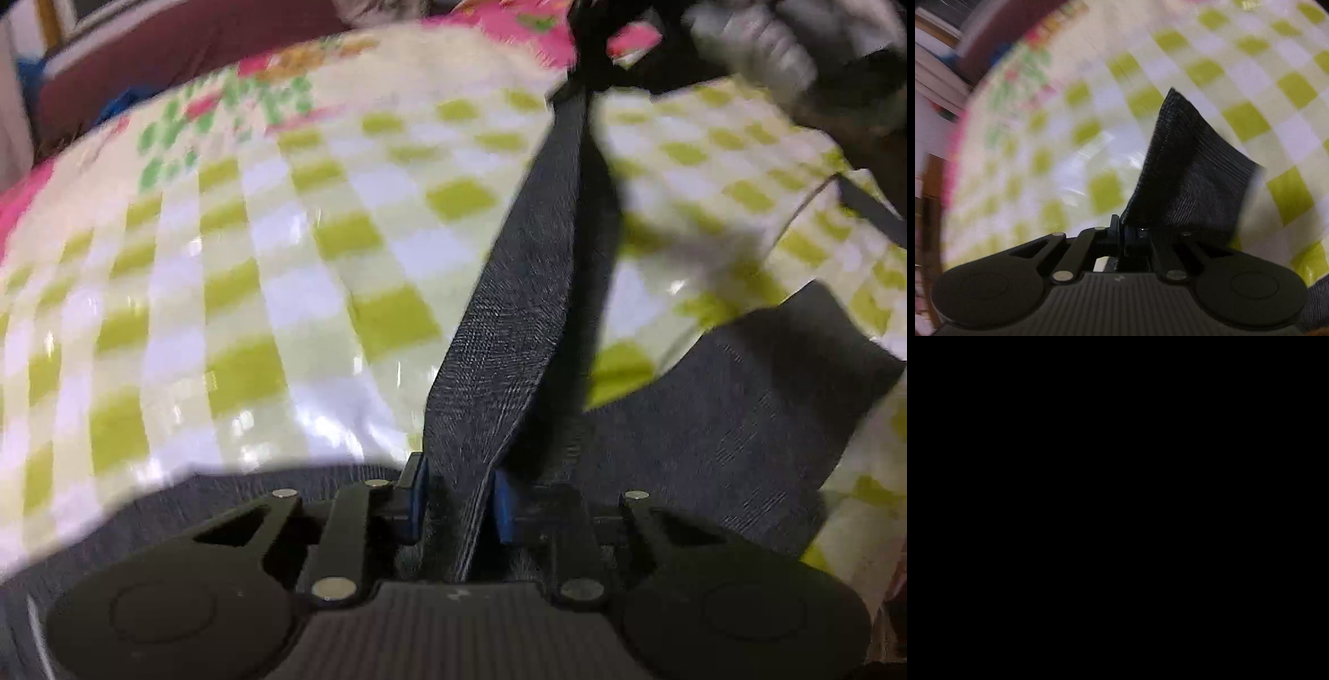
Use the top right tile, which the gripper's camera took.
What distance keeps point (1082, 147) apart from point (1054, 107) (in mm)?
148

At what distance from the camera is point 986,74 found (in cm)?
143.1

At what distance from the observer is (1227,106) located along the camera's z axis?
0.231m

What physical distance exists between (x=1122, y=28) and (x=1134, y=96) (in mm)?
230

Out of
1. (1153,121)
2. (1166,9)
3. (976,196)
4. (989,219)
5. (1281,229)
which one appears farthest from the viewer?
(976,196)

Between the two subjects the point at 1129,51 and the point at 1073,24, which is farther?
the point at 1073,24

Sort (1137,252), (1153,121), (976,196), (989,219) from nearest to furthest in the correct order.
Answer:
(1137,252), (1153,121), (989,219), (976,196)

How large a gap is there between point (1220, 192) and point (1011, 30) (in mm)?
1988

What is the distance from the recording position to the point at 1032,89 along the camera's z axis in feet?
1.567

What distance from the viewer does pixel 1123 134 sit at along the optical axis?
0.963 ft

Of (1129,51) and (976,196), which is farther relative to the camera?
(976,196)

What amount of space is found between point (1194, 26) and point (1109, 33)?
0.213 metres

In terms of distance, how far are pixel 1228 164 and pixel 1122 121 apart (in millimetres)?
185

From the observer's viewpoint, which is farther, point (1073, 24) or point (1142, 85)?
point (1073, 24)

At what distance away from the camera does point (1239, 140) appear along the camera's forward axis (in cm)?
21.0

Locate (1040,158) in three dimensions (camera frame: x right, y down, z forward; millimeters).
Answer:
(-161, -29, 370)

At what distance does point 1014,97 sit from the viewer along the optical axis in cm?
53.1

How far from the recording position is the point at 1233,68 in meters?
0.235

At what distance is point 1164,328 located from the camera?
0.036 m

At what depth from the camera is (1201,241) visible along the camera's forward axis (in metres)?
0.076

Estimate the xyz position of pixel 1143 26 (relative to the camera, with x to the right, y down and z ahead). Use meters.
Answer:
(0.055, -0.332, 0.344)

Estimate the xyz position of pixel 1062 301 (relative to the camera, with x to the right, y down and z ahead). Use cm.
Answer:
(-1.6, 3.7, 4.5)

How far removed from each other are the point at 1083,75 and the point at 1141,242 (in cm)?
40.1
